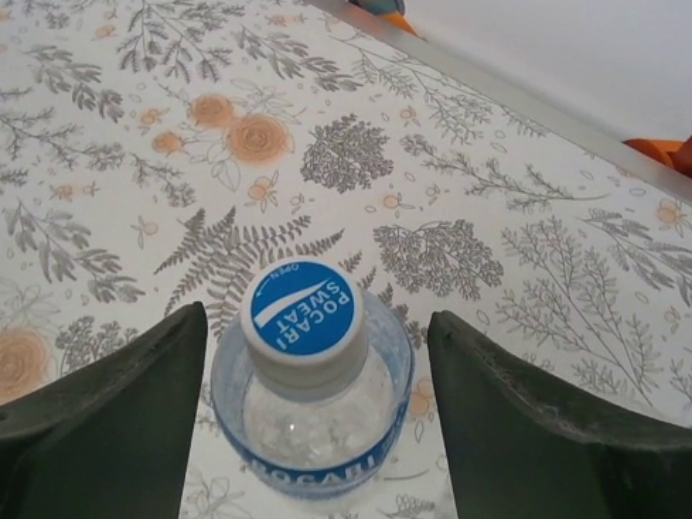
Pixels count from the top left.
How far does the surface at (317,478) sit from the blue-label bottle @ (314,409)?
2.4 centimetres
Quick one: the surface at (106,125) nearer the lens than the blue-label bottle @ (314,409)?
nope
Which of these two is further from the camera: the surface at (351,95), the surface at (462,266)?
the surface at (351,95)
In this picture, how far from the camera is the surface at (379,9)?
44.5 centimetres
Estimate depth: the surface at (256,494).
25.8 centimetres
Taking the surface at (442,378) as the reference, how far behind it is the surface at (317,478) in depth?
2.0 centimetres
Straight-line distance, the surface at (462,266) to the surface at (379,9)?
24.4 centimetres
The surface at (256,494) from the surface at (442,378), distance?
16.0 centimetres
